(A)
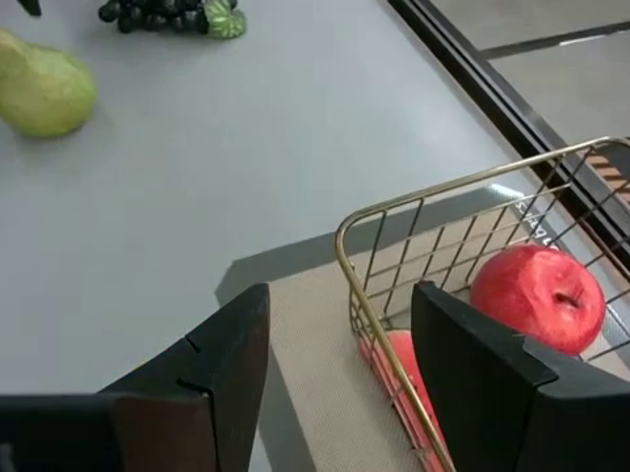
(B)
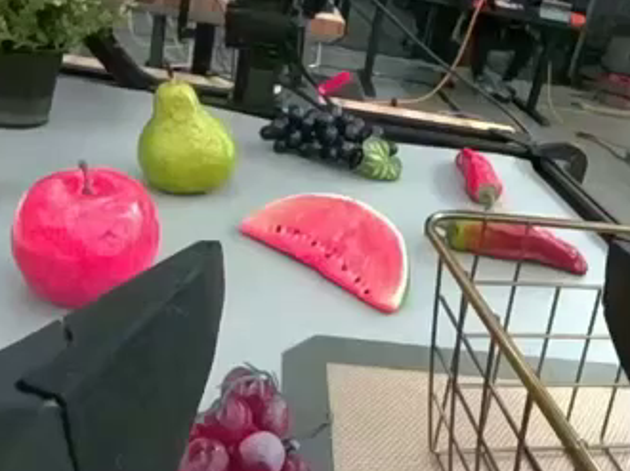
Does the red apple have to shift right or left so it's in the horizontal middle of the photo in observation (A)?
left
